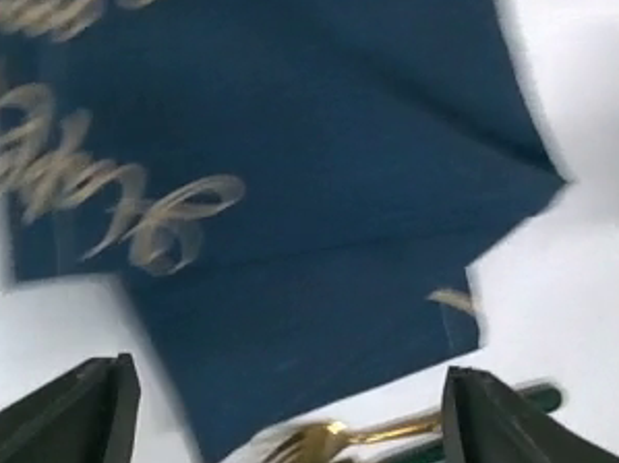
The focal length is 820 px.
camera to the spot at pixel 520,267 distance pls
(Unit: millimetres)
406 mm
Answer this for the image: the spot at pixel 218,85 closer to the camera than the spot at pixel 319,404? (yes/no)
yes
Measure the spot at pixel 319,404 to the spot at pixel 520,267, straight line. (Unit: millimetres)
127 mm
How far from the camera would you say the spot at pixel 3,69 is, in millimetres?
228 mm
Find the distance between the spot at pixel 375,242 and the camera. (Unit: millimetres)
329 mm
